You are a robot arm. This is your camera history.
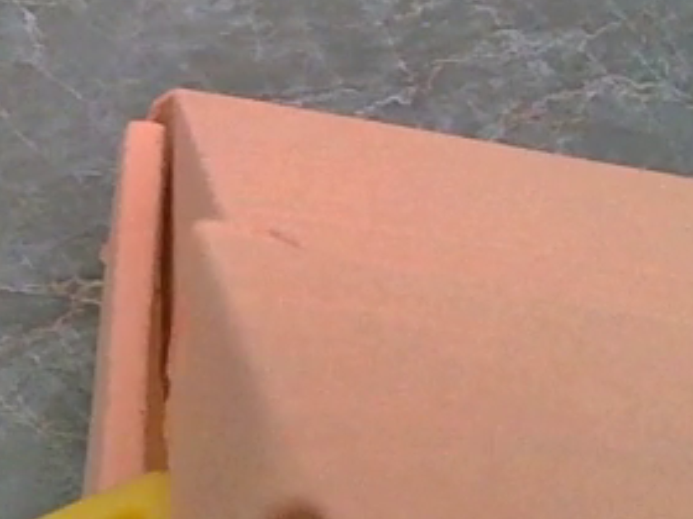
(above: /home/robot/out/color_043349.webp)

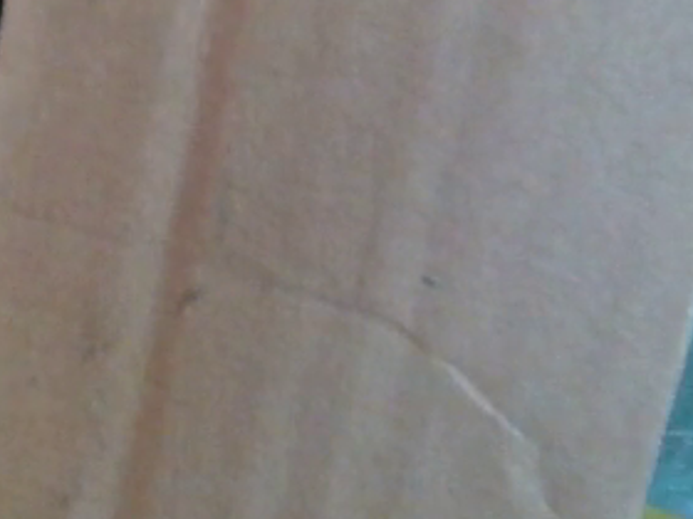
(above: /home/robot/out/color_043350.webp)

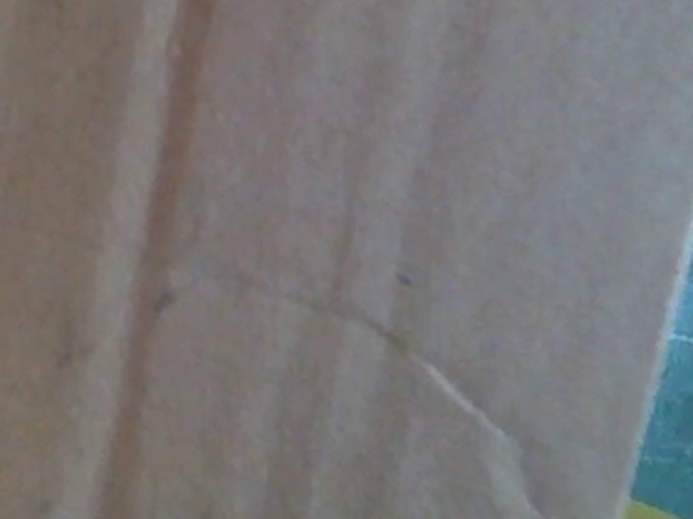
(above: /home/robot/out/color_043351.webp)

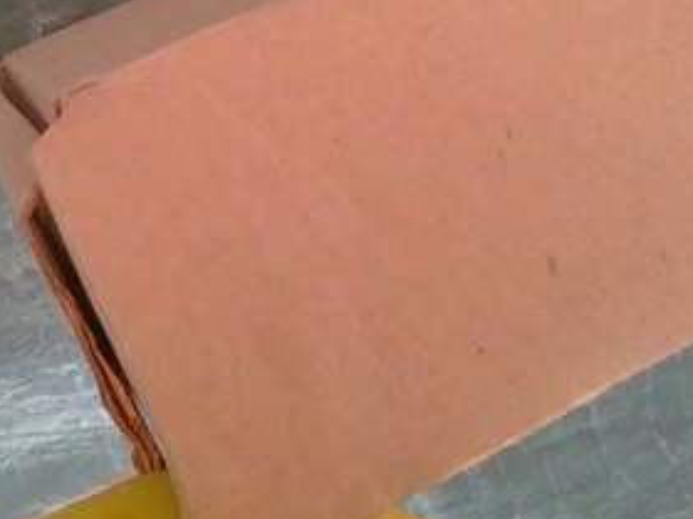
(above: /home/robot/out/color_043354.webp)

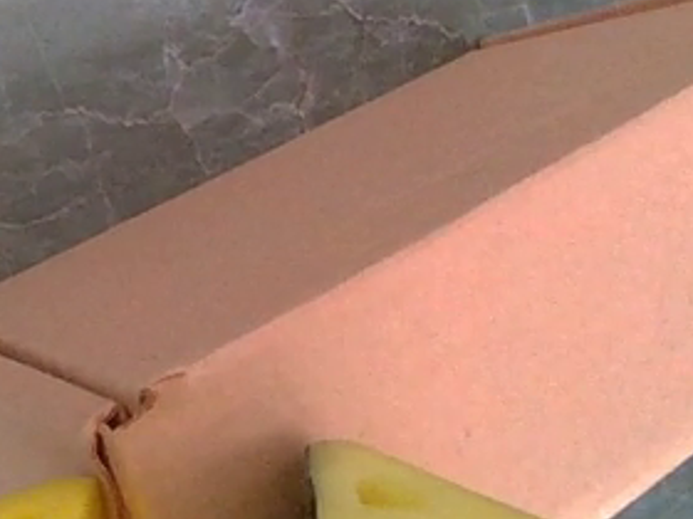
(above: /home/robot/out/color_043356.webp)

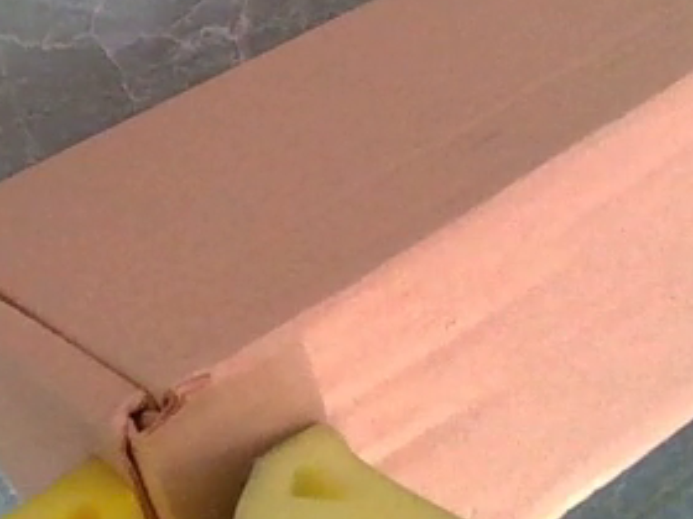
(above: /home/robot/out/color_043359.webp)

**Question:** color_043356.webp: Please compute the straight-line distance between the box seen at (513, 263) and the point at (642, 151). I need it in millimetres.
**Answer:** 24 millimeters

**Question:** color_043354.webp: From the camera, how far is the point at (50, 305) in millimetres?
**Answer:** 190 millimeters

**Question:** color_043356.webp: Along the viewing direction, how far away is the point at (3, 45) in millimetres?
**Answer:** 168 millimeters

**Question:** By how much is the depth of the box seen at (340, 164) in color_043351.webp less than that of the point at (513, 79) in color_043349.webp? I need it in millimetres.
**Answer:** 180 millimeters

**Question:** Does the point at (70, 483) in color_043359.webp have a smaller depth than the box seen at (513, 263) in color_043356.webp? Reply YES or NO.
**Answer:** YES

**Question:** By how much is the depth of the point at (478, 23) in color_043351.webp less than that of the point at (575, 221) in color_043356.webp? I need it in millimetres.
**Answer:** 76 millimeters

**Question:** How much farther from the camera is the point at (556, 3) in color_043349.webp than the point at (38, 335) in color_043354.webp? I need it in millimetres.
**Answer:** 50 millimeters

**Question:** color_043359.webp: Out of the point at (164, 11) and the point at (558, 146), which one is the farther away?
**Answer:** the point at (164, 11)

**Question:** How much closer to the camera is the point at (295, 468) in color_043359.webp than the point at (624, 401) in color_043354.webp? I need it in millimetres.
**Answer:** 178 millimeters

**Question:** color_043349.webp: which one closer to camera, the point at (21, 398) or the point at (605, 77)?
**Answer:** the point at (21, 398)

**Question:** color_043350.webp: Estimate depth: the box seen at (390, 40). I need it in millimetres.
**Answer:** 47 millimeters

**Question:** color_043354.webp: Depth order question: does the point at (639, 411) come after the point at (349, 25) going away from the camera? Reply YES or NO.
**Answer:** YES

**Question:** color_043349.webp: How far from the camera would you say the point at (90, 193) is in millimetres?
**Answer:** 179 millimeters

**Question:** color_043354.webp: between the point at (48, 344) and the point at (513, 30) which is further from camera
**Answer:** the point at (48, 344)

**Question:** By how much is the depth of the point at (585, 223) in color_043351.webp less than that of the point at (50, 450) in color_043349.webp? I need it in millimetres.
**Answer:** 113 millimeters

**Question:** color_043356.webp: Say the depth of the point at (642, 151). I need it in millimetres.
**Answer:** 127 millimeters

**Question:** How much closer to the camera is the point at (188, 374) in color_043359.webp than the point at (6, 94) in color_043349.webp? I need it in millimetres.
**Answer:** 90 millimeters

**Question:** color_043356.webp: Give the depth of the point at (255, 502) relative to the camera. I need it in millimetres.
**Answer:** 99 millimeters

